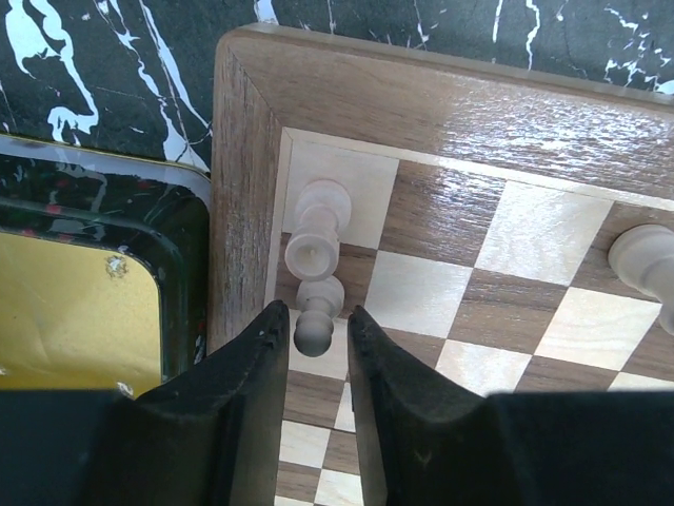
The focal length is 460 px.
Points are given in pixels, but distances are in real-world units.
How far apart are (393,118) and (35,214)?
3.98 inches

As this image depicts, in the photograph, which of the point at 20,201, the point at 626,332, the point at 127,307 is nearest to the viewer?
the point at 20,201

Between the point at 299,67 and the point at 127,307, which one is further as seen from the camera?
the point at 127,307

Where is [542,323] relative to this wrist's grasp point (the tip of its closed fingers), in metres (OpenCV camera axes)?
(0.075, 0.004, 0.002)

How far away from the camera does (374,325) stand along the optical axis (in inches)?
4.63

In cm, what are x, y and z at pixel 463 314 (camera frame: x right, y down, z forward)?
(4.2, 2.1, 15.3)

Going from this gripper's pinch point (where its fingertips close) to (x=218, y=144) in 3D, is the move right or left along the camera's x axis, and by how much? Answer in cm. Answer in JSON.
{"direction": "left", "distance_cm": 2.7}

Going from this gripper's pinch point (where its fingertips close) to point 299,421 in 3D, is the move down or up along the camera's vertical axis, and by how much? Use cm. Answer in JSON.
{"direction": "down", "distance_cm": 5.1}

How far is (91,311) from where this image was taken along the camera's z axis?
19.9cm

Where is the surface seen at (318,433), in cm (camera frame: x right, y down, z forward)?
(-0.8, 7.7, 19.2)

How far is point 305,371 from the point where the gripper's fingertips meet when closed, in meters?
0.036

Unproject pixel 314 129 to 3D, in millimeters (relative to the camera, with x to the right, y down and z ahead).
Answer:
(-6, -34, 126)

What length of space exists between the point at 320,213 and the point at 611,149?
79 millimetres

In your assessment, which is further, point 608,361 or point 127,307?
point 127,307

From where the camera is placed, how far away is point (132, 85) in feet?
0.489

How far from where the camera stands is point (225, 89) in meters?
0.123

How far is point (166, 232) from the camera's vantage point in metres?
0.128

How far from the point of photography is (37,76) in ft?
0.493

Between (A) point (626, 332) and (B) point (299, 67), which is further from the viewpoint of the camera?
(A) point (626, 332)

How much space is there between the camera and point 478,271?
0.144 meters

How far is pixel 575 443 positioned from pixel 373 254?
114 mm

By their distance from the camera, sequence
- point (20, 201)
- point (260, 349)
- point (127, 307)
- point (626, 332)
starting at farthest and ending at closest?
point (127, 307) > point (626, 332) > point (20, 201) > point (260, 349)

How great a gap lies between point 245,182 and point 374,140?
0.131 ft

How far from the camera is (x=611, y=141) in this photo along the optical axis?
0.394 feet

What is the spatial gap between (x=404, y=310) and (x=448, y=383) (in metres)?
0.072

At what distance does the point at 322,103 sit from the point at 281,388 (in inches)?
3.10

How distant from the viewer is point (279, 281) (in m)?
0.153
